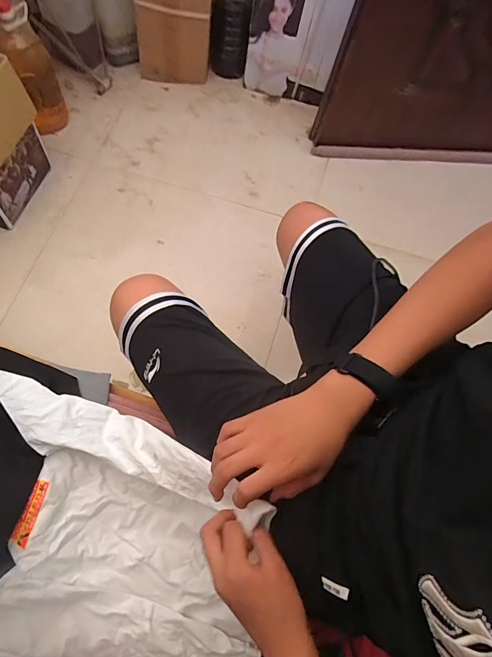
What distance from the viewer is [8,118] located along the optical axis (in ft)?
3.403

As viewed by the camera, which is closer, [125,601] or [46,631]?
[46,631]

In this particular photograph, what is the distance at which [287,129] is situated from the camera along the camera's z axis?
1559 mm

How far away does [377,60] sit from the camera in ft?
4.954

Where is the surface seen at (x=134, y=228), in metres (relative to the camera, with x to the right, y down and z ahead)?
(-0.389, -0.321, 1.209)

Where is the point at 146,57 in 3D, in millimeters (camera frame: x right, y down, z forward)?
(-415, -1029, 1501)

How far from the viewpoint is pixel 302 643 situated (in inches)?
11.76

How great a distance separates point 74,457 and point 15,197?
3.340 ft

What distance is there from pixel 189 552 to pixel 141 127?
4.883 feet

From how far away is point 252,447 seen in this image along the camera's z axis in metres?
0.349

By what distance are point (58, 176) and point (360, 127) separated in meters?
1.081

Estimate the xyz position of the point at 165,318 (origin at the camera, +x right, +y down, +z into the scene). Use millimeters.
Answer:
(-115, -8, 479)

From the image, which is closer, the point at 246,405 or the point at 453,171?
the point at 246,405

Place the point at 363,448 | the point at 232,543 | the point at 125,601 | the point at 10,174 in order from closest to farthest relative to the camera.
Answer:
the point at 232,543 < the point at 363,448 < the point at 125,601 < the point at 10,174

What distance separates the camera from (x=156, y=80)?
5.173ft

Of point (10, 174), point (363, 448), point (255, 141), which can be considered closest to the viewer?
point (363, 448)

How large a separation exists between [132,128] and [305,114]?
696 millimetres

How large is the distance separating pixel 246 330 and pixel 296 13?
45.55 inches

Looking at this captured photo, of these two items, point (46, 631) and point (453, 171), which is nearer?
point (46, 631)

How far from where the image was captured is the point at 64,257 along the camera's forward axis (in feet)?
3.579

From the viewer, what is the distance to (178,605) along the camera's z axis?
0.430 m

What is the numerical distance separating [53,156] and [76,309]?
624 mm

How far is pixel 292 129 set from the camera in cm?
156.2
